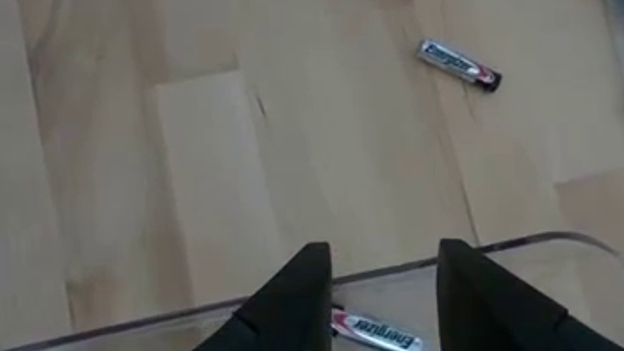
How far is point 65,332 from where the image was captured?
0.792 feet

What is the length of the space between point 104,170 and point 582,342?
0.740 feet

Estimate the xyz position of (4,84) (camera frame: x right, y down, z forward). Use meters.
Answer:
(-0.135, -0.040, 0.254)

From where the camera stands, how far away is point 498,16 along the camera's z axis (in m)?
0.297

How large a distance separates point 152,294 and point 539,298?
7.90 inches

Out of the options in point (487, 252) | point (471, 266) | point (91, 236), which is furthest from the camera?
point (487, 252)

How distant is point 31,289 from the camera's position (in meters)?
0.242

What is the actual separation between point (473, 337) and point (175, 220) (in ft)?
0.630

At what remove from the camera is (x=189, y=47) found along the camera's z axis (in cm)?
27.0

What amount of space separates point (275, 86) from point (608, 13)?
0.611 feet

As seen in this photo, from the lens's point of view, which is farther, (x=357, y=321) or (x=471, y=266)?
(x=357, y=321)

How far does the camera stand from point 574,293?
27.8 cm

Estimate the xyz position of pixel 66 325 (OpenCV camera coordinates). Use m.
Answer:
(-0.101, 0.062, 0.242)

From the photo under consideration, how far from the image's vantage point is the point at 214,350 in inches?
2.61

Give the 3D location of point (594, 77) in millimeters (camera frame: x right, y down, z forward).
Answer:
(148, -51, 299)

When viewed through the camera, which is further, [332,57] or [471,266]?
[332,57]

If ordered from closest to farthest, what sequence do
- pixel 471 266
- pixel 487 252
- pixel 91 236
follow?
pixel 471 266 < pixel 91 236 < pixel 487 252

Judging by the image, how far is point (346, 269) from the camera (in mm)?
263

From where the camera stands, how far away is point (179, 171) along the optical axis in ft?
0.851

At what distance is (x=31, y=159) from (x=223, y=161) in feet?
0.270

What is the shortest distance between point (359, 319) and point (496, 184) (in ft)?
0.307

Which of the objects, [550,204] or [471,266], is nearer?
[471,266]

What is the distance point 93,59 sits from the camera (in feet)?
0.860
